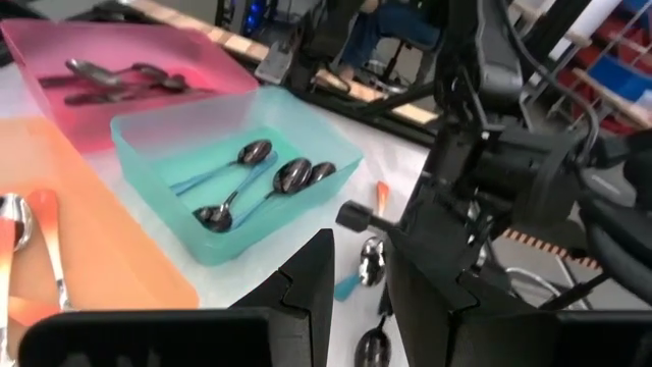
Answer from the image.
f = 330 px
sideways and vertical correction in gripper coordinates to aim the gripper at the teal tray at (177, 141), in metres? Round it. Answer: The in-plane displacement from the gripper axis to the teal tray at (177, 141) amounts to 0.20 m to the left and 0.03 m down.
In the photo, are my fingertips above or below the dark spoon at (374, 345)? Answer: The fingertips appear above the dark spoon at (374, 345) in the photo.
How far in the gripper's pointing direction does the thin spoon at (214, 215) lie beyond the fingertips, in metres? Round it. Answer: The thin spoon at (214, 215): 0.23 m.
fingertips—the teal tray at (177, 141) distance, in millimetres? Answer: 370 mm in a straight line.
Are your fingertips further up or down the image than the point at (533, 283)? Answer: The fingertips are further up in the image.
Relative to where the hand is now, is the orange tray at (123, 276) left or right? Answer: The answer is left.
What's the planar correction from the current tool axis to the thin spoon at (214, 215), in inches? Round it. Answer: To line the gripper up with the thin spoon at (214, 215) in its own frame, it should move 5 in to the left and 4 in down.
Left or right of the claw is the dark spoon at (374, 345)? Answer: I'm going with right.
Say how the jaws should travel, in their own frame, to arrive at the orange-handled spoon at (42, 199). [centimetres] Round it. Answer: Move the gripper 28 cm to the left, 6 cm down and 19 cm forward.
